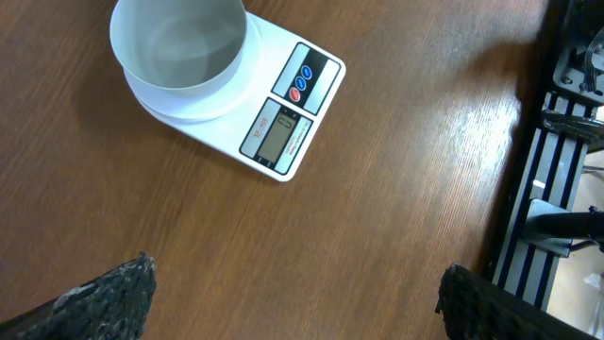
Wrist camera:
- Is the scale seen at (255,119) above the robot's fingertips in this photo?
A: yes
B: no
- A
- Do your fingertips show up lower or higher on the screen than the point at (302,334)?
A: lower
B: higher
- B
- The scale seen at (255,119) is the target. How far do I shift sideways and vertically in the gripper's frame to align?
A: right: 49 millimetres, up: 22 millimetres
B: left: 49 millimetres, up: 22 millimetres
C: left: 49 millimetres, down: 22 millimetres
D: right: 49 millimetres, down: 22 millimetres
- C
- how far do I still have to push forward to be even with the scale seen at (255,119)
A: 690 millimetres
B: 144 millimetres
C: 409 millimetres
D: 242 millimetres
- D
